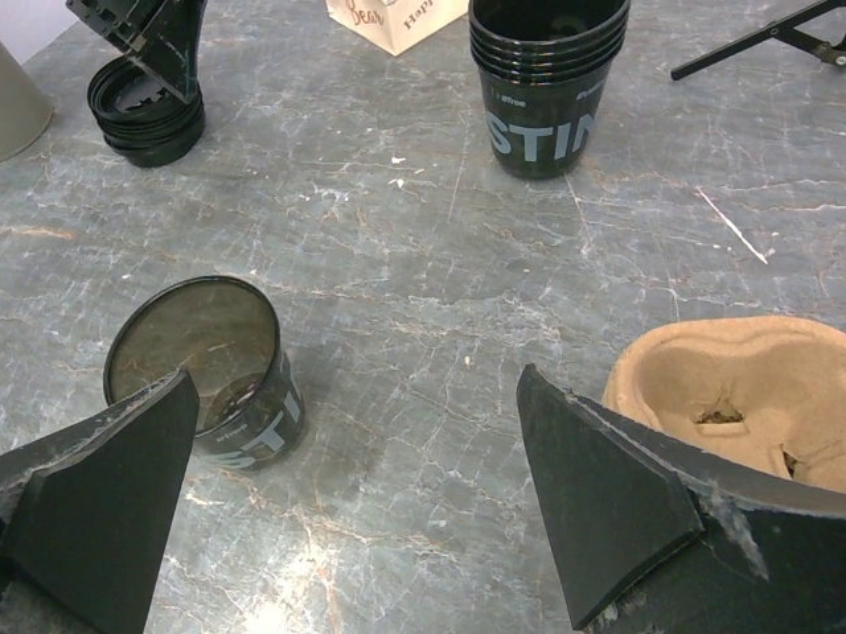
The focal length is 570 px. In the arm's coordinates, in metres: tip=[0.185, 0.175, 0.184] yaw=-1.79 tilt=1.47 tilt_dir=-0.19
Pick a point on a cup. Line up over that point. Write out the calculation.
Cup: at (202, 329)
Going straight down, the gripper lands at: (428, 534)
Error right in the picture: about -0.110 m
Error up in the picture: about 0.096 m
Picture right, in the arm's axes = (cos(yaw), sin(yaw)) = (cos(-1.79), sin(-1.79)) = (-0.217, -0.976)
Picture up, in the arm's axes = (-sin(yaw), cos(yaw)) = (0.976, -0.217)
Move = error right * picture right + error up * picture up = -0.110 * (-0.217, -0.976) + 0.096 * (0.976, -0.217) = (0.118, 0.087) m
New position = tip + move = (0.185, 0.175) + (0.118, 0.087) = (0.303, 0.262) m
Distance to move = sqrt(0.118^2 + 0.087^2) = 0.147 m
Already lined up (within 0.02 m)? 0.147 >= 0.02, so no
